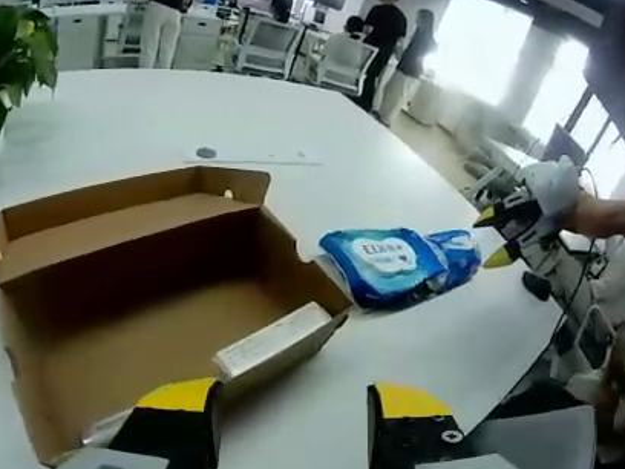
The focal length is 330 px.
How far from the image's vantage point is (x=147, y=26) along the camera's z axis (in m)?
1.921

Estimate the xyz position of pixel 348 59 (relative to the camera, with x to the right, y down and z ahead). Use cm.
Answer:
(33.9, -156.6, 257.2)

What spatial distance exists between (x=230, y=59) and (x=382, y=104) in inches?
69.73

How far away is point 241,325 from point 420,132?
3.893m

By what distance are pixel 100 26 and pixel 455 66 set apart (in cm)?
448.9

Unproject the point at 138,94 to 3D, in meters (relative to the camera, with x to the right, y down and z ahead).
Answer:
(-0.443, -0.363, 0.685)

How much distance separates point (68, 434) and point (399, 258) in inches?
17.95

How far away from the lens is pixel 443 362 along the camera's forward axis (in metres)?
0.391

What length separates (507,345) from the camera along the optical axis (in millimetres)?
455

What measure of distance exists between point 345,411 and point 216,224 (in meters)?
0.239

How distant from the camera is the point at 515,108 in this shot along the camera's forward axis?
3.444 metres

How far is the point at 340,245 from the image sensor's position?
0.433 metres

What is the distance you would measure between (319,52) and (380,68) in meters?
0.622

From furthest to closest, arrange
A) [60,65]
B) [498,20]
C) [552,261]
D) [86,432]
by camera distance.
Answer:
[498,20], [60,65], [552,261], [86,432]

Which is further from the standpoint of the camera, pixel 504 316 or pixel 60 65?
pixel 60 65

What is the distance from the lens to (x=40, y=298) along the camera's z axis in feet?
0.687

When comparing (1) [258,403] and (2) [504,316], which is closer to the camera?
(1) [258,403]

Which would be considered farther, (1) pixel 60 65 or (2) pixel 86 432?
(1) pixel 60 65

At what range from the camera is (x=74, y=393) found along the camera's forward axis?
20.6 cm

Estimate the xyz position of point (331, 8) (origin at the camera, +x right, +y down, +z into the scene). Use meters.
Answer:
(0.245, -2.487, 2.919)

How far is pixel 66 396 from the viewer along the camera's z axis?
0.200 meters

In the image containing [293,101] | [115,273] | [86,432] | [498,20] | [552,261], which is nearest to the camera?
[86,432]

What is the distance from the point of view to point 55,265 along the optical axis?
0.208 meters
